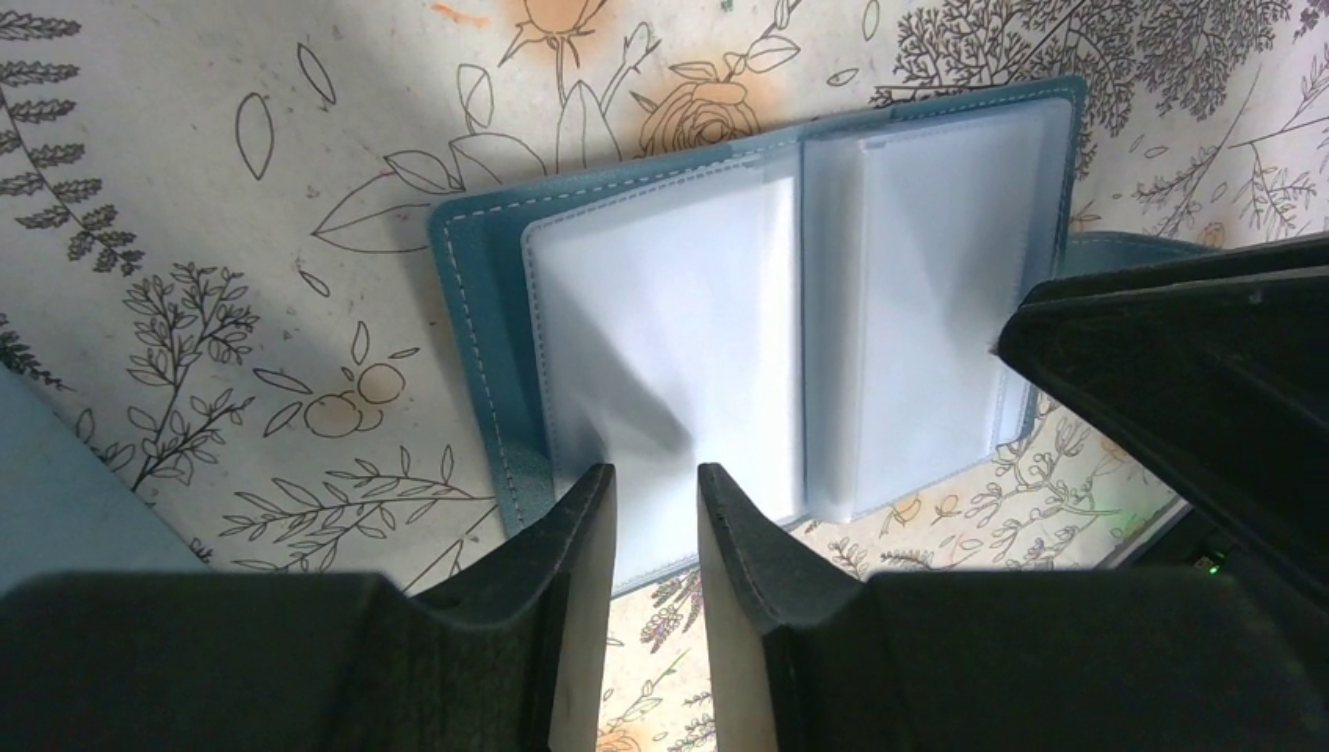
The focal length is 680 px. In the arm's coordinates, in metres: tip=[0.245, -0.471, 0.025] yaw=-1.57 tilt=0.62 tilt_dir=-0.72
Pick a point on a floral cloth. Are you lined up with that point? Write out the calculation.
Floral cloth: pixel (242, 137)
Spot straight below the gripper: (647, 455)
Offset right in the image ≈ -0.066 m
Offset up in the image ≈ 0.071 m
Image right, in the arm's axes = (cos(yaw), sin(yaw)) = (cos(-1.57), sin(-1.57)) = (0.001, -1.000)
Image up, in the arm's axes = (-sin(yaw), cos(yaw)) = (1.000, 0.001)
Move = offset right × image right + offset up × image up = -0.066 × (0.001, -1.000) + 0.071 × (1.000, 0.001) = (0.071, 0.066) m
Target = tip + move = (0.245, -0.471) + (0.071, 0.066) = (0.316, -0.405) m
Distance to move = √(0.071² + 0.066²) = 0.097 m
Lined up (within 0.02 m)? 0.097 ≥ 0.02, so no
